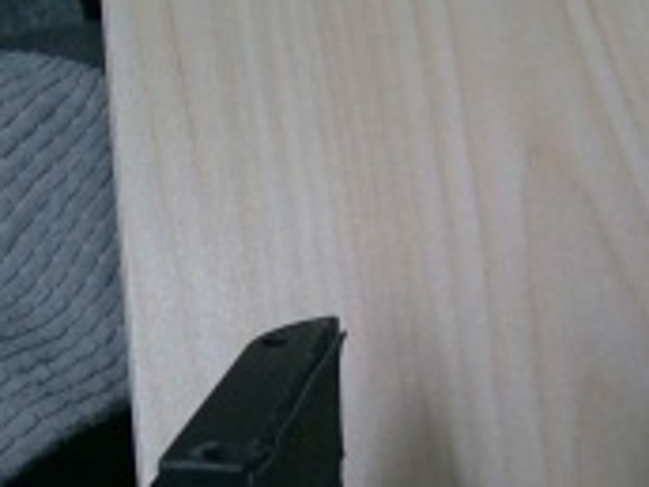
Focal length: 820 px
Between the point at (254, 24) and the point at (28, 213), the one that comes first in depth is the point at (254, 24).
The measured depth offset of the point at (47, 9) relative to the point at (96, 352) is 31.3 inches.
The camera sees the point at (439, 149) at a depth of 5.4 inches.
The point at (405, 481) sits 4.6 inches from the camera.
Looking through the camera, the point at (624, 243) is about 4.9 inches away.
